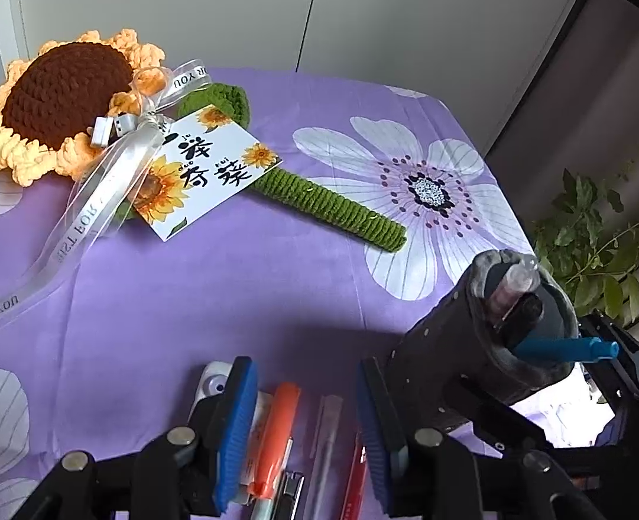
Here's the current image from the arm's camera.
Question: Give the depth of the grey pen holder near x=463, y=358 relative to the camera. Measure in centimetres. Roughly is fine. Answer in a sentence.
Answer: The distance from the camera to the grey pen holder near x=463, y=358 is 14 centimetres.

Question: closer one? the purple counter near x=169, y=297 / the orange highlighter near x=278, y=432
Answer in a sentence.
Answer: Of the purple counter near x=169, y=297 and the orange highlighter near x=278, y=432, nearest the camera position is the orange highlighter.

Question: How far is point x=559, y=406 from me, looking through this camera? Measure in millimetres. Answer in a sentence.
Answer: From the lens, point x=559, y=406 is about 229 millimetres away.

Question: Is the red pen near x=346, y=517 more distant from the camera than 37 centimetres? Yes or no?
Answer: No

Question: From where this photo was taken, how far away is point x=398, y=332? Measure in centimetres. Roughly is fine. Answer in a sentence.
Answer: The distance between the lens and point x=398, y=332 is 24 centimetres.

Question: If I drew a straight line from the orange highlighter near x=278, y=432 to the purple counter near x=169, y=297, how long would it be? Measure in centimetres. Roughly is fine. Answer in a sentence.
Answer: Going straight from the orange highlighter near x=278, y=432 to the purple counter near x=169, y=297 covers 11 centimetres.

